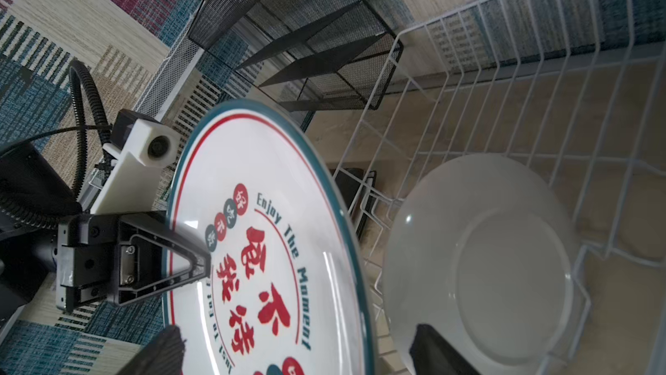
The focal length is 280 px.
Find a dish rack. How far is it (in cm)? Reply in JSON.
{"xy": [590, 27], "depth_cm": 33.6}
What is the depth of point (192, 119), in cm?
73.9
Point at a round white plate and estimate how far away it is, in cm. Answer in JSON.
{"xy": [483, 243], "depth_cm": 20.6}
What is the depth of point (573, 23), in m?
0.342
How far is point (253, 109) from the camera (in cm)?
13.2
